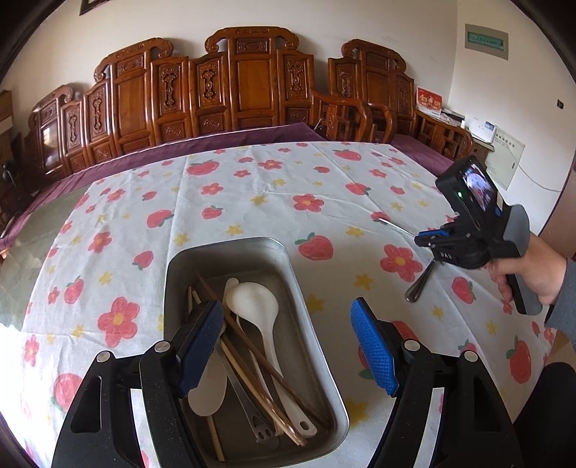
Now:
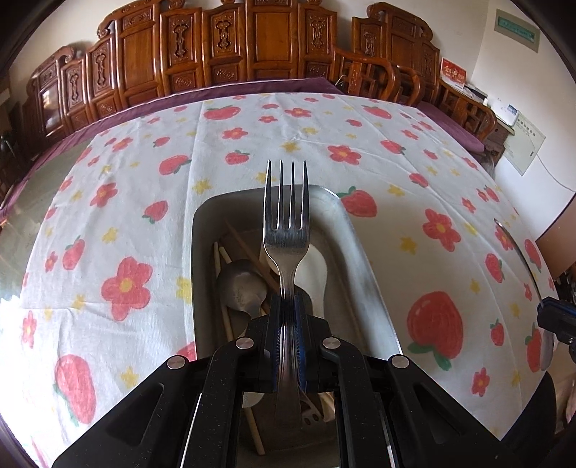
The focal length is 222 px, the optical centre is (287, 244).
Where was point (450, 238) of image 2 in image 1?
[410, 269]
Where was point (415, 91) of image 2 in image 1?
[388, 127]
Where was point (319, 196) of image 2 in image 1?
[271, 246]
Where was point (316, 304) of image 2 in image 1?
[265, 337]
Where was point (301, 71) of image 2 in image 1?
[282, 118]
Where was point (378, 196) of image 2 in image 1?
[336, 239]
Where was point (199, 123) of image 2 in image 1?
[183, 179]
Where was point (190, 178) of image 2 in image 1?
[172, 231]
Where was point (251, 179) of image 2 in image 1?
[222, 232]
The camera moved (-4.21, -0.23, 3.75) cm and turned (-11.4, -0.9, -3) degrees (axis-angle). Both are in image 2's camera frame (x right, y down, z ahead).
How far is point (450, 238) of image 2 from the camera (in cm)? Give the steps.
In image 1: (410, 269)
Lens distortion: too large to triangulate
Estimated depth ≈ 24.1 cm
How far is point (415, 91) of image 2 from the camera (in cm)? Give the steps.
In image 1: (388, 127)
Lens distortion: too large to triangulate
Estimated depth ≈ 58.4 cm
